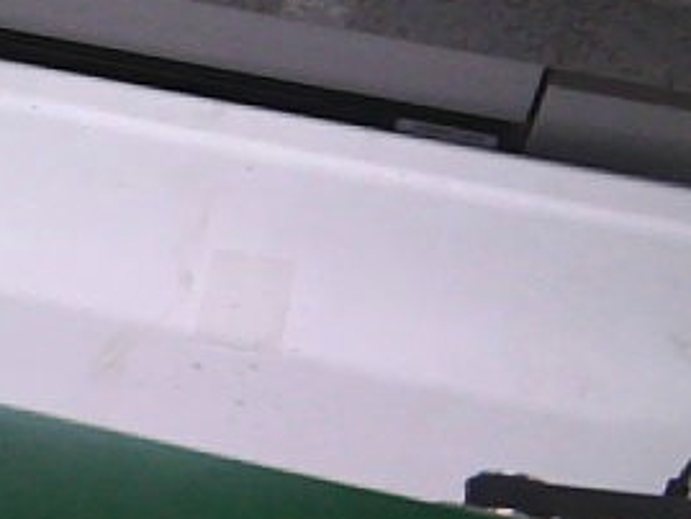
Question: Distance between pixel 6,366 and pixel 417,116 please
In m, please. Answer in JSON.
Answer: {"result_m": 0.188}

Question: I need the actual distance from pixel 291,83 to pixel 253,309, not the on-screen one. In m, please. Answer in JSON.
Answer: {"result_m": 0.102}

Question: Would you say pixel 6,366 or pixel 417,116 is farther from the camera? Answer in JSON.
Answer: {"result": "pixel 417,116"}

